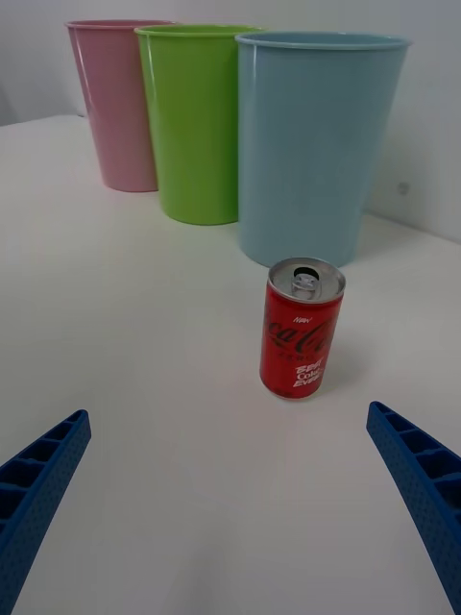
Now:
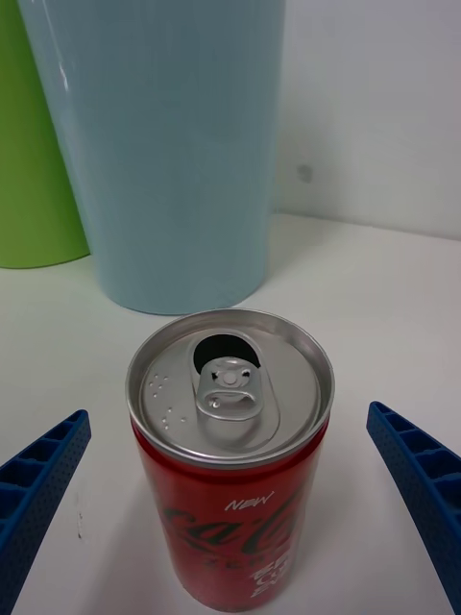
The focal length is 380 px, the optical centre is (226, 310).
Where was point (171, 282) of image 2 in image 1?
[286, 248]
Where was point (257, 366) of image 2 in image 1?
[317, 279]
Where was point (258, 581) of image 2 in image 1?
[298, 376]
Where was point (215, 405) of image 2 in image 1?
[298, 286]
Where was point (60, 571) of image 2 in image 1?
[209, 364]
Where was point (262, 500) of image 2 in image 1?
[307, 320]
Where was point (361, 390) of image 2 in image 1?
[386, 334]
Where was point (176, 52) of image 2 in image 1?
[319, 121]
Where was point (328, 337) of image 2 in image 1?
[378, 303]
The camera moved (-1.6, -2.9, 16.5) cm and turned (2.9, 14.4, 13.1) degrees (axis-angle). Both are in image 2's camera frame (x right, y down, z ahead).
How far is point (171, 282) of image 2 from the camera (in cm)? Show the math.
Same point in image 1: (286, 248)
Lens distortion: small
Corrected for the turn = (286, 248) rotated by (-2.9, -14.4, -13.1) degrees = (177, 267)
Disparity in y = 267 − 282 = -15 px
Pixels from centre = 267 − 310 = -43 px
Depth = (focal length × move down − pixels from centre × move ahead) / disparity = (380 × (-2.9) − (-43) × 16.5) / (-15) = (-1102 − (-709.5)) / (-15) = -392.5 / (-15) = 26.2 cm
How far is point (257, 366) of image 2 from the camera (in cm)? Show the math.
Same point in image 1: (317, 279)
Lens distortion: small
Corrected for the turn = (317, 279) rotated by (-2.9, -14.4, -13.1) degrees = (214, 290)
Disparity in y = 290 − 366 = -76 px
Pixels from centre = 290 − 310 = -20 px
Depth = (focal length × move down − pixels from centre × move ahead) / disparity = (380 × (-2.9) − (-20) × 16.5) / (-76) = (-1102 − (-330)) / (-76) = -772 / (-76) = 10.2 cm
